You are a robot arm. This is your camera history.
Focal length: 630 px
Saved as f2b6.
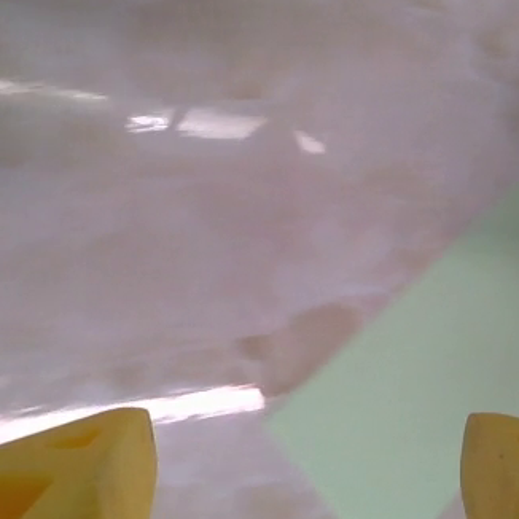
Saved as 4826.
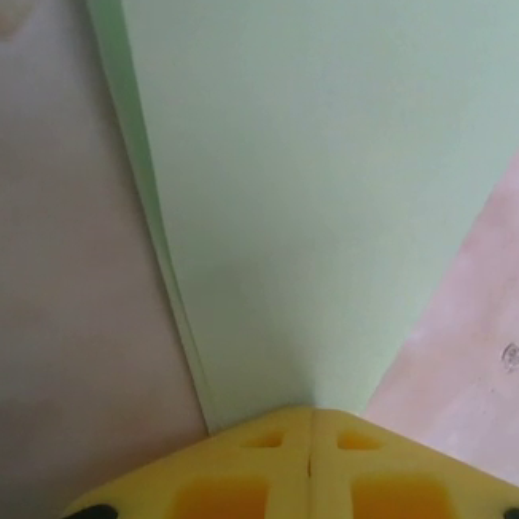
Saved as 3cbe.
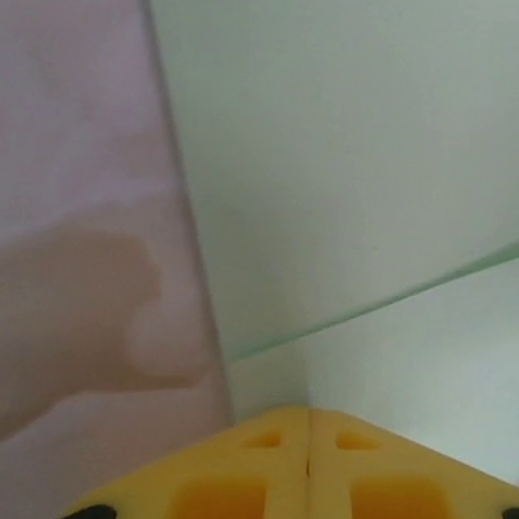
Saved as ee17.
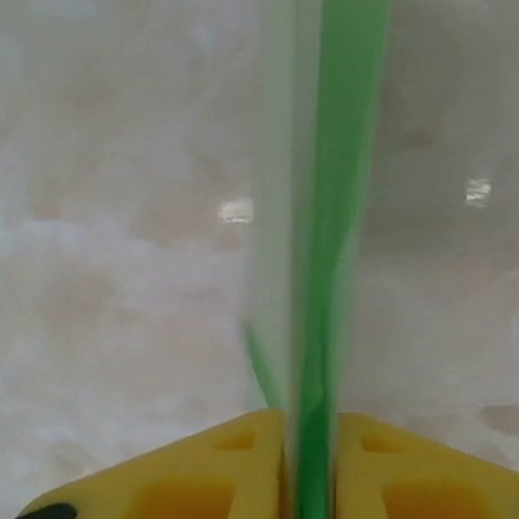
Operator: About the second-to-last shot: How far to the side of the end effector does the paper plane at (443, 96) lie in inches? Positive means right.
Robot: 0.8
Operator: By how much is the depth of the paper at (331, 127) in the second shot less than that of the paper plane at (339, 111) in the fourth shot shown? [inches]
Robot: 3.1
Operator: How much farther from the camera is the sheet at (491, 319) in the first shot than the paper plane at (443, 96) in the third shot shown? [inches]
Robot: 5.2
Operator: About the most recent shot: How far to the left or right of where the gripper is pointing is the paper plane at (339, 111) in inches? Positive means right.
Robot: 0.3
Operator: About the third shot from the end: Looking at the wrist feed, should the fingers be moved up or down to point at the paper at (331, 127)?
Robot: up
